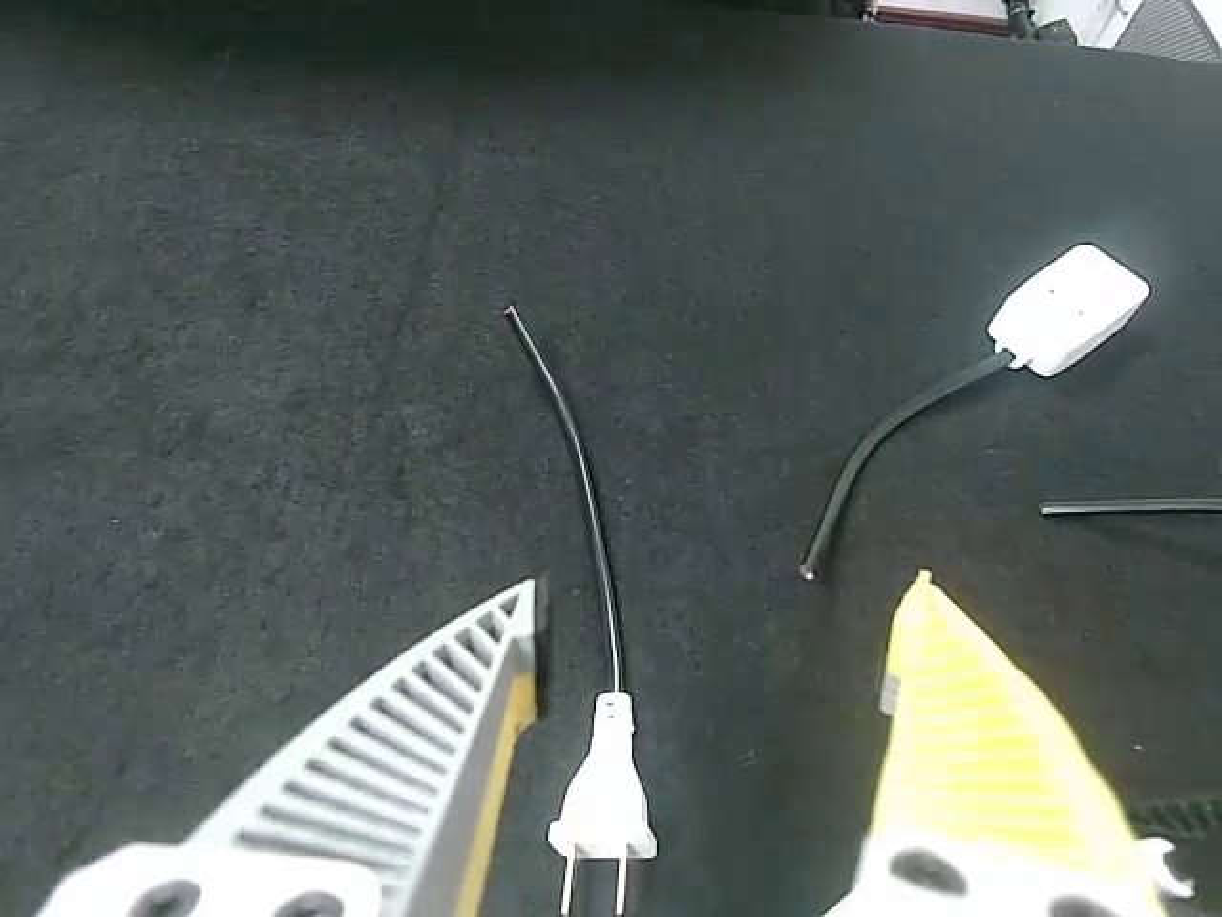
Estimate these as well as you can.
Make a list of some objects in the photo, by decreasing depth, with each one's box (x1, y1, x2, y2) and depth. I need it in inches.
white power plug: [987, 245, 1149, 376]; 11.1 in
black cable: [1039, 499, 1222, 518]; 10.4 in
black cable: [800, 350, 1014, 581]; 9.9 in
black cable: [504, 306, 624, 692]; 9.8 in
white power plug: [548, 692, 657, 917]; 7.9 in

